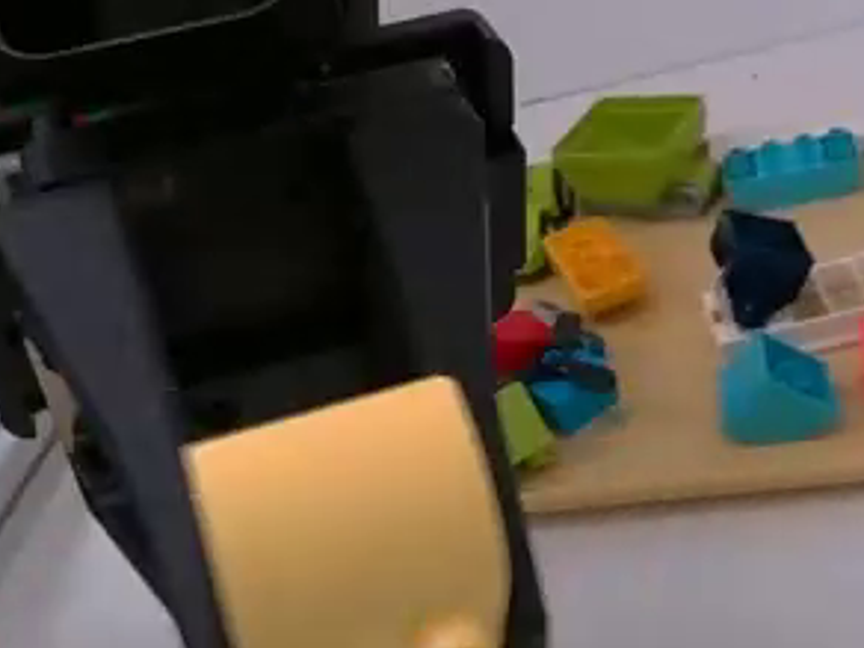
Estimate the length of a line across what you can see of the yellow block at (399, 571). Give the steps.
Real span ≈ 3.2 cm
Edge pixels: (227, 621), (505, 542)
Apparent span = √((505 − 227)² + (621 − 542)²) = 289 px
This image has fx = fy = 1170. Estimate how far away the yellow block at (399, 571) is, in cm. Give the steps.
Distance = focal length × real span ÷ apparent span = 1170 × 3.2 ÷ 289 = 13.0 cm
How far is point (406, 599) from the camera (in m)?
0.128
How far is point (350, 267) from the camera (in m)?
0.204
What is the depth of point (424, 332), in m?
0.159
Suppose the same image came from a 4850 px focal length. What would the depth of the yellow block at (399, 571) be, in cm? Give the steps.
Distance = focal length × real span ÷ apparent span = 4850 × 3.2 ÷ 289 = 53.7 cm
